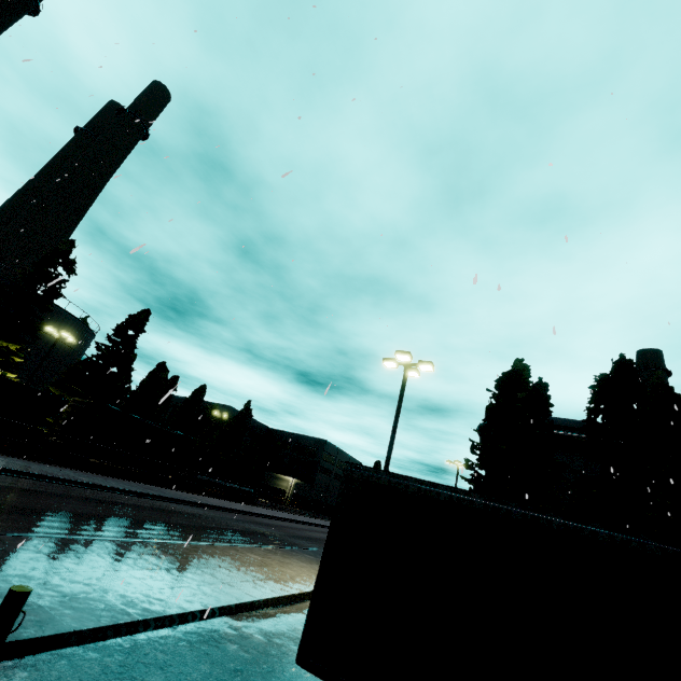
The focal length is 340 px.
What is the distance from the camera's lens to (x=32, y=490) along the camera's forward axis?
15.7 meters

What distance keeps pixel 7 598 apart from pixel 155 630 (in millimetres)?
4322

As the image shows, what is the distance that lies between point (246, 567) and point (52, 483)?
1389 centimetres

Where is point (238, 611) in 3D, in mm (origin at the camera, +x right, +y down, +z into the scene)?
(-2607, 7003, 8830)

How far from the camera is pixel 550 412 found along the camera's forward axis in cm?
2082

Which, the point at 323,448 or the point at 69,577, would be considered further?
the point at 323,448

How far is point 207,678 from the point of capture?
5616 millimetres

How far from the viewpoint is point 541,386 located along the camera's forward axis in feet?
70.6

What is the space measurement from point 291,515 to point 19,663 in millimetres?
46391

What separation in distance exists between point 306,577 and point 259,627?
645 cm

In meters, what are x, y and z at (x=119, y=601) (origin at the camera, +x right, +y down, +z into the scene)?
(-4.44, 5.27, 6.91)

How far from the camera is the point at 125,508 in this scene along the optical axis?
60.0 ft

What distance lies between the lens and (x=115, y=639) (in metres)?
6.03

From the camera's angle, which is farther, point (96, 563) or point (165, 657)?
point (96, 563)

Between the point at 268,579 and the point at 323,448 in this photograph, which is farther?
the point at 323,448

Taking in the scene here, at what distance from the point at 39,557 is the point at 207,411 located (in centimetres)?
6411

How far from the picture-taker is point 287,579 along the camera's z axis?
41.6 feet

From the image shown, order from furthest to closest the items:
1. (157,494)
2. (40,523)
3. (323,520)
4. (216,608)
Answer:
(323,520)
(157,494)
(40,523)
(216,608)

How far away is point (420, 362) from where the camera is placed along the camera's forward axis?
53.0 ft

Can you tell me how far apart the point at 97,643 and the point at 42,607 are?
3.77ft

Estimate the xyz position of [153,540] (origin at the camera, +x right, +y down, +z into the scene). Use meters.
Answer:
(-6.65, 7.17, 12.27)

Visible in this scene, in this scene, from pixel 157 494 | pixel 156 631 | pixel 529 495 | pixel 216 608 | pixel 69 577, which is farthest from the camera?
pixel 157 494

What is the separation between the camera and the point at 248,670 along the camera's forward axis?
6200 millimetres
